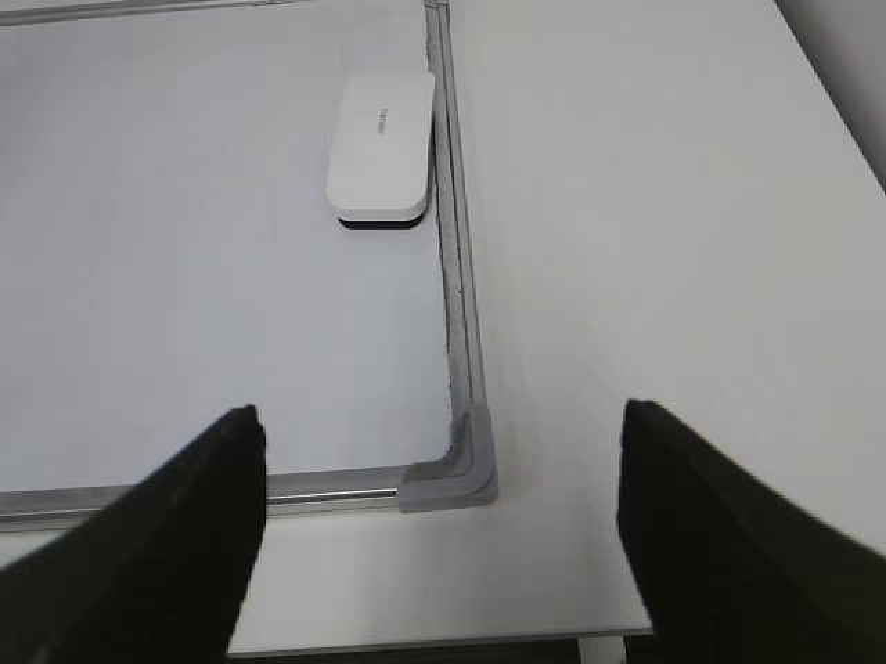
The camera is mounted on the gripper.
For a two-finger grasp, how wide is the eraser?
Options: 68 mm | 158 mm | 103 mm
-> 68 mm
